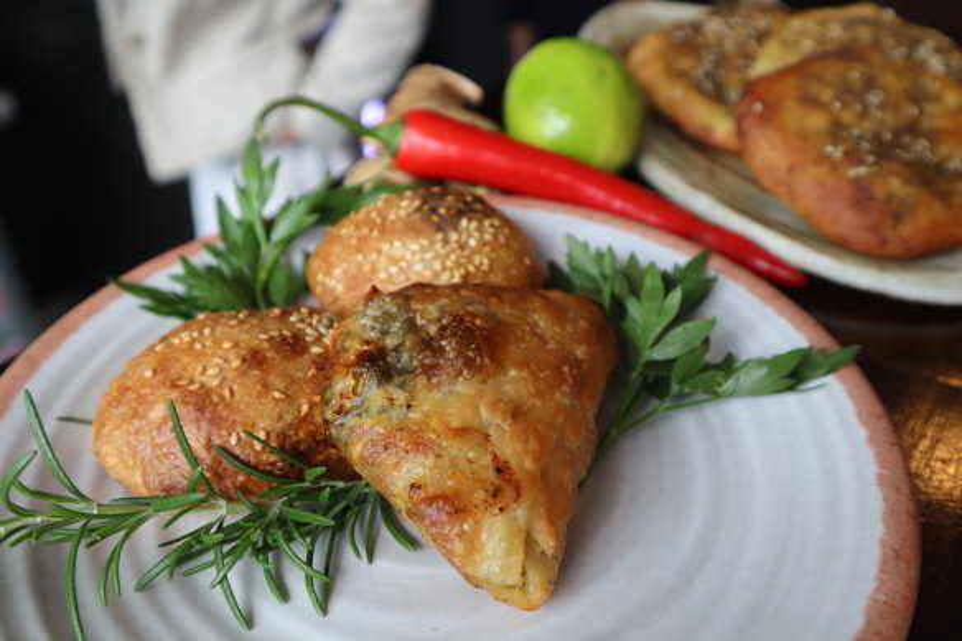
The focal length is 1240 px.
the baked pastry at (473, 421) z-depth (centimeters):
30
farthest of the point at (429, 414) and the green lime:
green lime
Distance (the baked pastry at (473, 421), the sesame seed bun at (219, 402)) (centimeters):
7
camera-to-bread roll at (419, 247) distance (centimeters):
37
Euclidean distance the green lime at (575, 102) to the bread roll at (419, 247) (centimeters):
11
